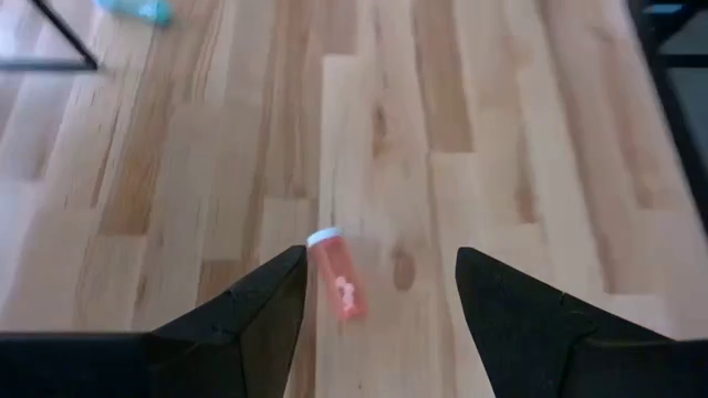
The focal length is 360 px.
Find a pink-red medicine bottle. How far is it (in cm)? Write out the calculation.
Pixel: (328, 250)
Opposite edges: (320, 231), (354, 317)
Size in pixels = sqrt((354 - 320)^2 + (317 - 231)^2) = 92 px
Actual size: about 6.6 cm
Depth = focal length * actual size / size in pixels = 360 * 6.6 / 92 = 25.8 cm
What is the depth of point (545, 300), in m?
0.072
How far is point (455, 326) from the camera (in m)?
0.259
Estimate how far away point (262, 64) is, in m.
0.330
